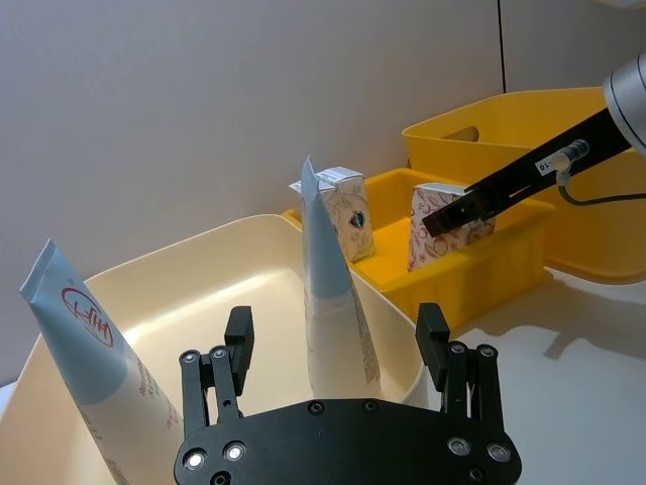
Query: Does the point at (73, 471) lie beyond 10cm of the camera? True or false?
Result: true
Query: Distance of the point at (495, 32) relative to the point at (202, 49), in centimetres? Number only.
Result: 39.1
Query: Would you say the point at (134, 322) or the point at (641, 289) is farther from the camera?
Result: point at (134, 322)
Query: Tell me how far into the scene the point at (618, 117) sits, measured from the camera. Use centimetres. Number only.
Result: 20.0
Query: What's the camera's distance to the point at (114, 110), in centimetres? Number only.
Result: 39.4
